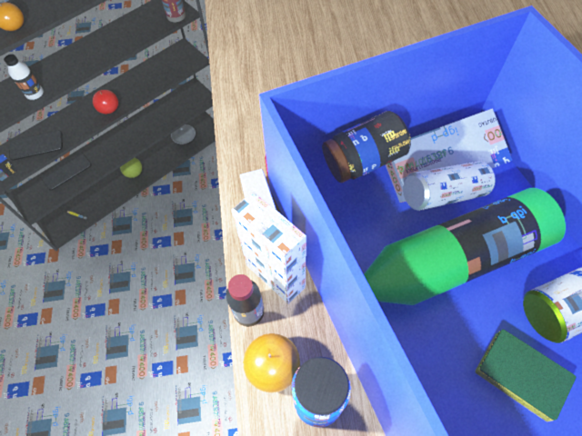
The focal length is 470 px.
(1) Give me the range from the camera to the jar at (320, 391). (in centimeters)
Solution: That's 49.0 centimeters.
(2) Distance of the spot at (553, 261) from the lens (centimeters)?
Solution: It's 69.1 centimeters away.
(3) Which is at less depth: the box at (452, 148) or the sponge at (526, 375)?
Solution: The closer one is the sponge.
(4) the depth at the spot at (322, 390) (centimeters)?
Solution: Looks like 49.0 centimeters.
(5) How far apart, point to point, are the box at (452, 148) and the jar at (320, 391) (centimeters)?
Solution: Just about 43.3 centimeters.
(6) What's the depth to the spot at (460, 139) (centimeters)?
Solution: I'd estimate 72.8 centimeters.
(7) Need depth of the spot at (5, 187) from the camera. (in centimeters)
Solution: The spot at (5, 187) sits about 136.3 centimeters away.
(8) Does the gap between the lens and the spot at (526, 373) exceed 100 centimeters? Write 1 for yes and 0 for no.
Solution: 0
